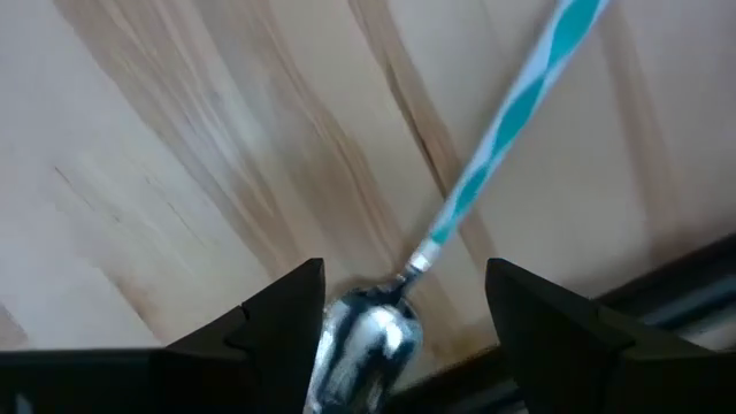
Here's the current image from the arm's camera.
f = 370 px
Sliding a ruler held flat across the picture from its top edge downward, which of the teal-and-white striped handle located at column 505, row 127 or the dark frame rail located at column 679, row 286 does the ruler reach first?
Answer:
The teal-and-white striped handle
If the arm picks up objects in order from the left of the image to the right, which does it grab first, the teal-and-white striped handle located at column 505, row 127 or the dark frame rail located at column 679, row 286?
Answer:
The teal-and-white striped handle
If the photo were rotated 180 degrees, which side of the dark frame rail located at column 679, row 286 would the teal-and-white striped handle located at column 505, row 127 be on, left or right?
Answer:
Right
